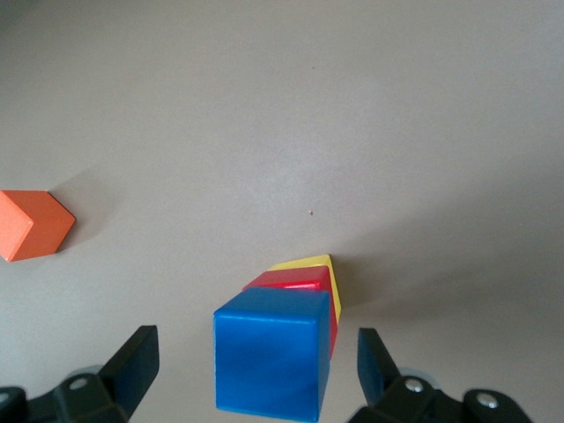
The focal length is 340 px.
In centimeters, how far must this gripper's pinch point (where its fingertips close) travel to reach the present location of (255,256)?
14.8

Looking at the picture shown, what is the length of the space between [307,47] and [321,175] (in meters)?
0.111

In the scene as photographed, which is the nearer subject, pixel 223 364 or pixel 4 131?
pixel 223 364

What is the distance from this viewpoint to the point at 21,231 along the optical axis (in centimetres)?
30.1

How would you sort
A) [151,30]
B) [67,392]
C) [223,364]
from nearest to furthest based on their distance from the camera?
[67,392], [223,364], [151,30]

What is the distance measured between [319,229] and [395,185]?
7.3 cm

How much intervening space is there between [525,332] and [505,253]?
6.3 cm

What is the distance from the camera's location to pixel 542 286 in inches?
10.12

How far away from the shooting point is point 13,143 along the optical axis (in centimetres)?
37.1

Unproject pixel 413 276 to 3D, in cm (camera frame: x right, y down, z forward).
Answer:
(10.6, 5.2, 27.9)

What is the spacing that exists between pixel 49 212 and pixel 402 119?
0.337 metres

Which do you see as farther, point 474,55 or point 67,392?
point 474,55

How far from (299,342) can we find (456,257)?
18.0 cm

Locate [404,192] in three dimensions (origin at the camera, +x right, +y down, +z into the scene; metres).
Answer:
(0.098, -0.017, 0.278)

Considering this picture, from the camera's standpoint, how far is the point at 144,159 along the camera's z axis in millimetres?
333

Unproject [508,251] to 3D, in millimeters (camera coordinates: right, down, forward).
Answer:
(173, 30, 262)

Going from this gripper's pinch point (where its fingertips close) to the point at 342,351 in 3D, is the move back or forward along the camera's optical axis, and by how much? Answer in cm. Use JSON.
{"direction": "forward", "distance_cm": 13.1}

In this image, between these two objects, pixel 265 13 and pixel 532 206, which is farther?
pixel 265 13

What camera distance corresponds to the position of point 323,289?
7.82 inches

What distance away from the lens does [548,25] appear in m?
0.250

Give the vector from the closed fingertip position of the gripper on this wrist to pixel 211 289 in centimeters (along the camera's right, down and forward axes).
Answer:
(-5.7, 1.3, 15.8)

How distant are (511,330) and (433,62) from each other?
0.722 ft

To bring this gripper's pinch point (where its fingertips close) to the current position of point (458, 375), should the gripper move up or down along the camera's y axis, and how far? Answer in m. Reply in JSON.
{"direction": "down", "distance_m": 0.072}

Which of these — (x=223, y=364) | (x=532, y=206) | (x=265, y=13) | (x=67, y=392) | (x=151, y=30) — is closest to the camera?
(x=67, y=392)

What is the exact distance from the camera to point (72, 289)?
36.0 cm

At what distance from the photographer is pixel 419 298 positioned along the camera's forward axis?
278 mm

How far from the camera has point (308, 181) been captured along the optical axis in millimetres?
296
